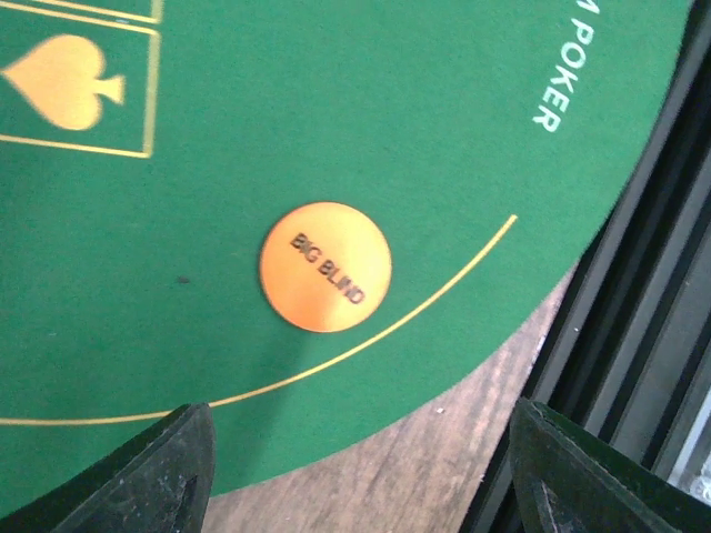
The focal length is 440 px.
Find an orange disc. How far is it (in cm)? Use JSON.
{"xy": [324, 263], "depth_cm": 16.3}
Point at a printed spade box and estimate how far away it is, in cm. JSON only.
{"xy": [78, 74], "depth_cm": 14.3}
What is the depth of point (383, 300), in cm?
17.3
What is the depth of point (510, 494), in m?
0.196
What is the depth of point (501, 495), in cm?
19.6
